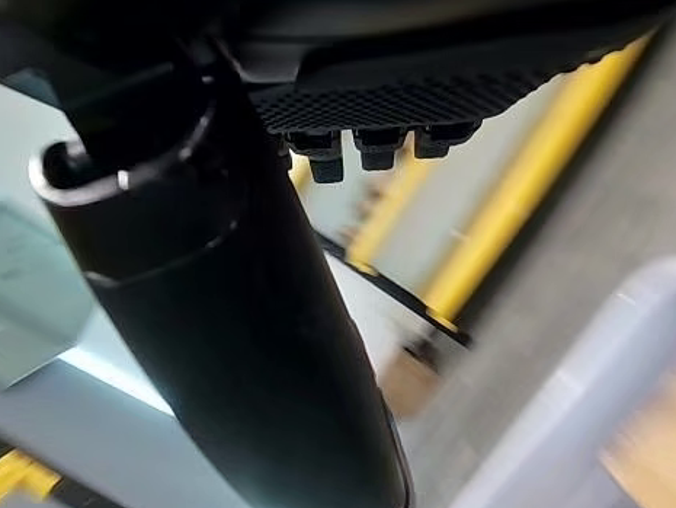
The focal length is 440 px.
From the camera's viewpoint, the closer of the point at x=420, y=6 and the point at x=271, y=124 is the point at x=420, y=6.
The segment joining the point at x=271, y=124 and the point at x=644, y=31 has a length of 5 cm.
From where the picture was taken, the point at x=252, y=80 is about 6 cm away.
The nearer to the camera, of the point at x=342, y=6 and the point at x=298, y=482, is the point at x=342, y=6.
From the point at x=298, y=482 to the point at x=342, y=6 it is 7 cm.
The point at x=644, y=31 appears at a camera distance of 5 cm.
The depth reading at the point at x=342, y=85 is 6 cm.
